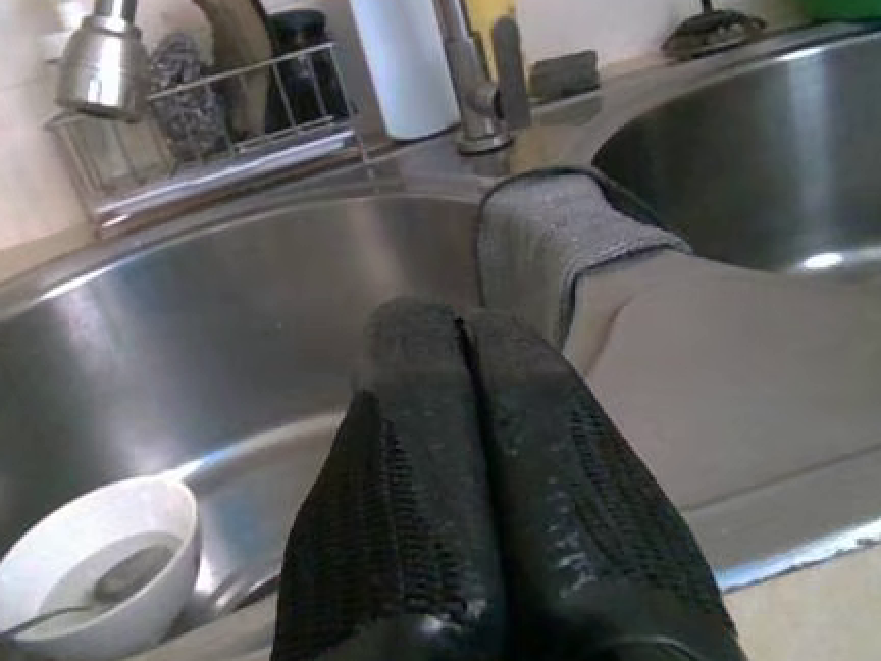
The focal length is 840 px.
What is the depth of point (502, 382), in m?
0.074
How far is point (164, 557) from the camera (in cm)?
45.3
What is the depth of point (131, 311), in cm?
52.4
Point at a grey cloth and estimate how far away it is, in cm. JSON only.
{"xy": [551, 225], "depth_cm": 37.7}
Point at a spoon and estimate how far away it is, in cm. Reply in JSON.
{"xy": [125, 580], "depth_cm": 44.9}
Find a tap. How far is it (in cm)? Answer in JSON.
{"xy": [102, 66], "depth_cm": 35.0}
